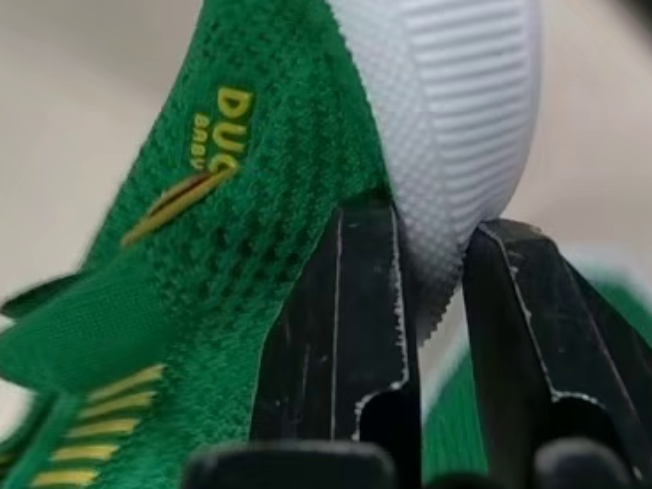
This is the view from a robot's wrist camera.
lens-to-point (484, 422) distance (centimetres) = 8.2
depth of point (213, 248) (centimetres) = 11.5
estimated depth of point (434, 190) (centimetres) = 8.5
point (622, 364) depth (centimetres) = 6.6
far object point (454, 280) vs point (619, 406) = point (454, 280)
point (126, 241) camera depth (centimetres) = 12.2
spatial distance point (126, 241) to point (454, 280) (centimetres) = 5.9
